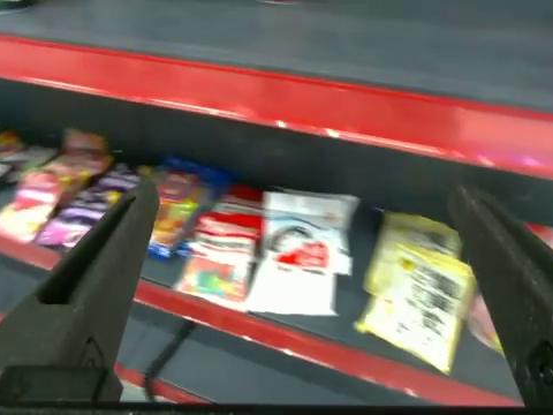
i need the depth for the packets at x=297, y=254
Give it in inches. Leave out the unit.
25.3

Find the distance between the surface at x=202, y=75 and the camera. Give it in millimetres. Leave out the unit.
312

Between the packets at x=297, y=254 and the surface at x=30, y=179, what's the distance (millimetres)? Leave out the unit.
608

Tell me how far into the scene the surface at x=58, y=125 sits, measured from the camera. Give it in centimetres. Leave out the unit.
92.6

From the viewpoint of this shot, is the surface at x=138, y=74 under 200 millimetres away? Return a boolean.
false

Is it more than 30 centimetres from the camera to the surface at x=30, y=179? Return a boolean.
true

